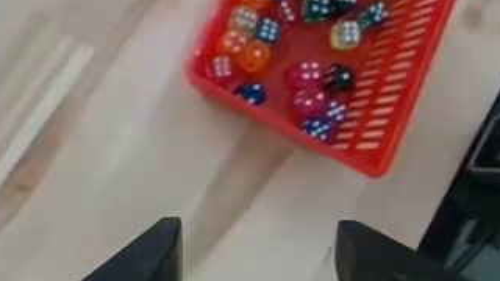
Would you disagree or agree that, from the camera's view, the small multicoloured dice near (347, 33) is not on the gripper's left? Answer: agree
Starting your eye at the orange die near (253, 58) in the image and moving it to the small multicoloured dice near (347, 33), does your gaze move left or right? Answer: right
